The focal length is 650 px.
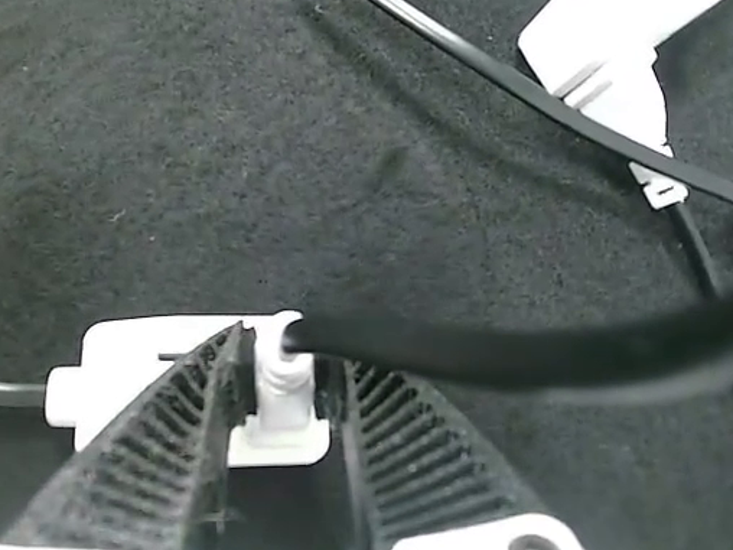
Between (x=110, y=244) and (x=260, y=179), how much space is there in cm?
3.9

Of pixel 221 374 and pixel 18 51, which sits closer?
pixel 221 374

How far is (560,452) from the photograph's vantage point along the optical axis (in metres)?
0.156

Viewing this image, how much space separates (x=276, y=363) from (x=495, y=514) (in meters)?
0.049

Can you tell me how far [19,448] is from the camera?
0.137 m

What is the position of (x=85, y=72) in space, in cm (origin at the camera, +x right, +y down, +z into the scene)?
(-7.1, -5.1, 16.2)

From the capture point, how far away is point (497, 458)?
0.309 ft

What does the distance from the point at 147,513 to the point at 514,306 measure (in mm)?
105

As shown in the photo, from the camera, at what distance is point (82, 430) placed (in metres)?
0.126

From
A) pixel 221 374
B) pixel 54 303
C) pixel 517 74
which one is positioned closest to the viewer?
pixel 221 374

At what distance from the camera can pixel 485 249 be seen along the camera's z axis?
0.545ft

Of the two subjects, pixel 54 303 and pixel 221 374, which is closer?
pixel 221 374

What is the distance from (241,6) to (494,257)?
95 mm

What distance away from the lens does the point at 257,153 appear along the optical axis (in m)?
0.163

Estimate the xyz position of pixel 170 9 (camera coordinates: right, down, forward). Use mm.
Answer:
(-52, -70, 170)

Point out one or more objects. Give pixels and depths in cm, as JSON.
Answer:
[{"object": "white two-prong plug", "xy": [271, 410], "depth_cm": 12.4}]

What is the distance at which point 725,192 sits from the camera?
0.550ft

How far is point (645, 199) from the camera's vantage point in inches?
6.96
